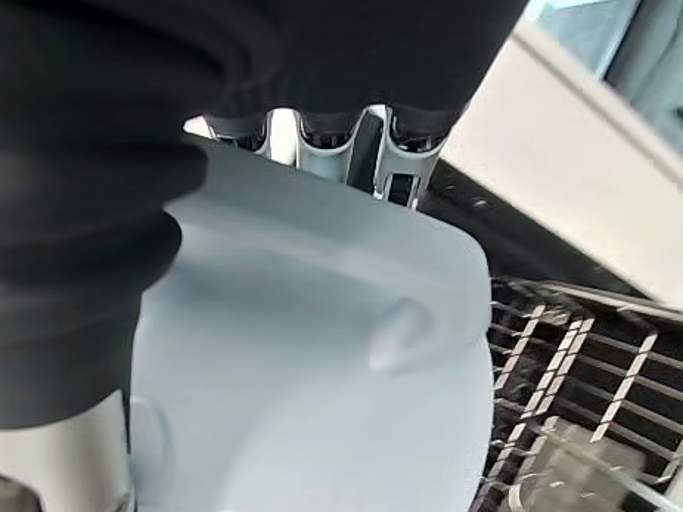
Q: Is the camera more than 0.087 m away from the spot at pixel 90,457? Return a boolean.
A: False
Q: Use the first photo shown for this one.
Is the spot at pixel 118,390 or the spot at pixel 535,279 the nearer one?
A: The spot at pixel 118,390.
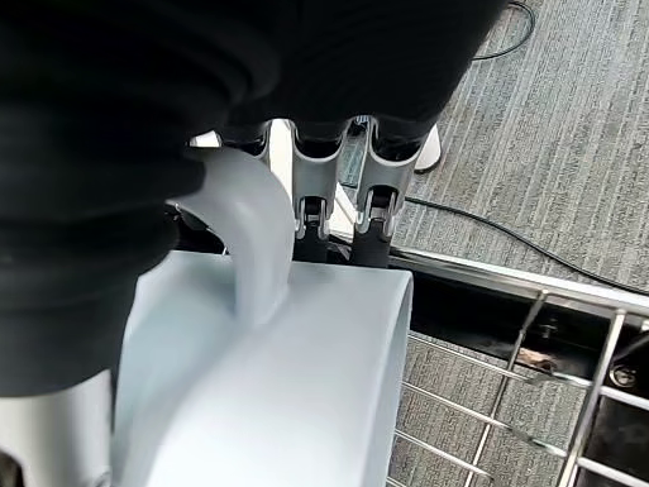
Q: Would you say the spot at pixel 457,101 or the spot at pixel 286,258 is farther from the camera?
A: The spot at pixel 457,101.
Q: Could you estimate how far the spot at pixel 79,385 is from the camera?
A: 0.056 m.
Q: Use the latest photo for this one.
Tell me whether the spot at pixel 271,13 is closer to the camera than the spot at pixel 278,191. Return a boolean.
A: True
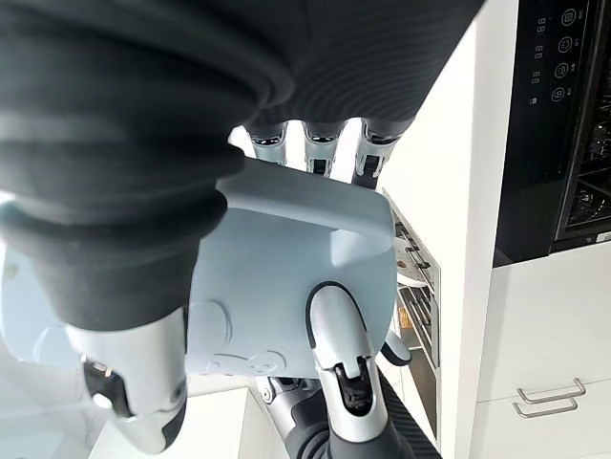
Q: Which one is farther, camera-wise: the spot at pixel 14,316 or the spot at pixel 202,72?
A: The spot at pixel 14,316.
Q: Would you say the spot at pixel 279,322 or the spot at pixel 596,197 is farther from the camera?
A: The spot at pixel 596,197.
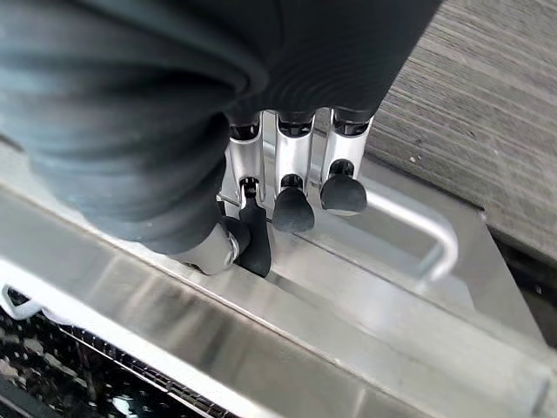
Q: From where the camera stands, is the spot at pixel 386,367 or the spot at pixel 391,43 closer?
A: The spot at pixel 391,43.
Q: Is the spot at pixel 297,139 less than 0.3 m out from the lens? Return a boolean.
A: True
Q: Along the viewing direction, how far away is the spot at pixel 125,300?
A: 0.098 m.
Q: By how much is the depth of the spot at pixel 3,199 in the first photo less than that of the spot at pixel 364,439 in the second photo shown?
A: 0.038 m.
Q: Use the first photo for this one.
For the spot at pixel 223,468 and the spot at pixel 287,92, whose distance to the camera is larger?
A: The spot at pixel 223,468.
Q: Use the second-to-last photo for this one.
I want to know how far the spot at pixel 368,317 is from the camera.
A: 0.133 m.
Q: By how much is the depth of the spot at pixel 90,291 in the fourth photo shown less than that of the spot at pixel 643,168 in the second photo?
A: 0.565 m.
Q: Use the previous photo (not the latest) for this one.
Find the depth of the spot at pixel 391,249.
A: 0.126 m.
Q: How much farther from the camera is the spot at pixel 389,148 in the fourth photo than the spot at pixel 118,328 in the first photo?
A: 0.552 m.
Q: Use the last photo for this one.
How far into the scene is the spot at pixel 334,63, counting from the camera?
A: 0.068 m.
